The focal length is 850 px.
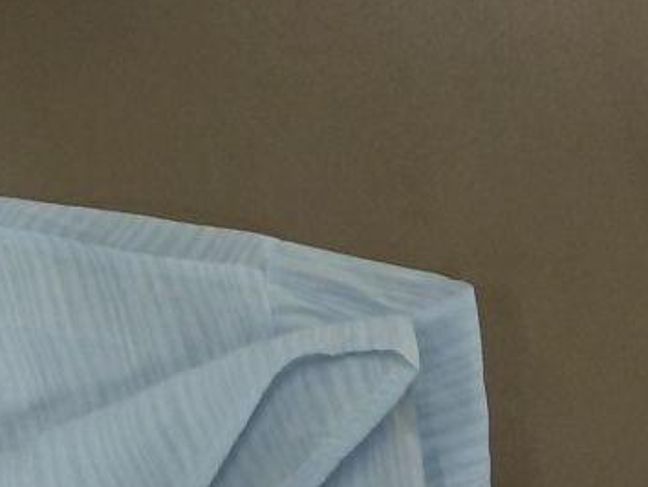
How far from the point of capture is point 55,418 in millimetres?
275

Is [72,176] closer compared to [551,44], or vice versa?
[551,44]

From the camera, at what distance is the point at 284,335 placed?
0.26m

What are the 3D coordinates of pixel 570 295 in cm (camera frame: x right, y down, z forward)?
(7.3, 1.5, 25.4)

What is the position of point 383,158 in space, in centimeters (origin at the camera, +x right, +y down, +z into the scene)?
(1.9, -2.7, 26.4)

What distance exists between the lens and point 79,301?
275 millimetres

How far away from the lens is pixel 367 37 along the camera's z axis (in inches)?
10.50

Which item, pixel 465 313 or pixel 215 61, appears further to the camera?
pixel 215 61

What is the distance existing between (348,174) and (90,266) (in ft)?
0.29

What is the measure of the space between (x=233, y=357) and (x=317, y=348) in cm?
2.7

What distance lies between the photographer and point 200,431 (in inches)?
10.43

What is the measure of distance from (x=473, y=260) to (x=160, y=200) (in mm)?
102

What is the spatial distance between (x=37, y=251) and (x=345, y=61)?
119mm

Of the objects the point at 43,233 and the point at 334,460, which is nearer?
the point at 334,460

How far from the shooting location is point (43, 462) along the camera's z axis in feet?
0.88

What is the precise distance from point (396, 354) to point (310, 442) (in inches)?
1.48

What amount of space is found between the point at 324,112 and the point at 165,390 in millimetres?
101

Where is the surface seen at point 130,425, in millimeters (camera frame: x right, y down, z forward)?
(-61, 57, 268)

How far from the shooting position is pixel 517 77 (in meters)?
0.26

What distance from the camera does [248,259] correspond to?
0.27 m

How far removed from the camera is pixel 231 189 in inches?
10.65
